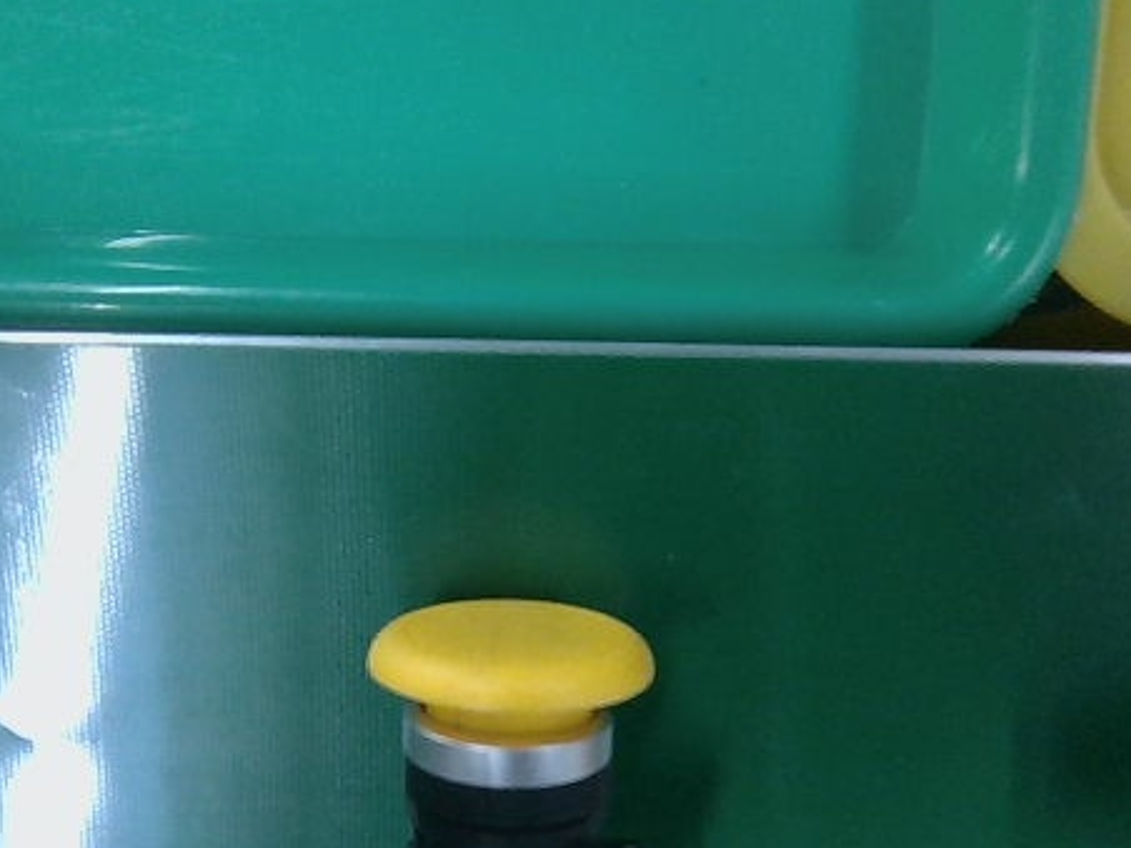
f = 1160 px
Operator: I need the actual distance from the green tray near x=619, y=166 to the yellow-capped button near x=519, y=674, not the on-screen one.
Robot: It's about 11.7 cm.
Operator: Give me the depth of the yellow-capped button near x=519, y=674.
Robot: The depth is 15.3 cm.
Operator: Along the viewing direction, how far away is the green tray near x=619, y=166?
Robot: Looks like 22.3 cm.
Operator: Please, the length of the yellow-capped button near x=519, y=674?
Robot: Approximately 4.0 cm.
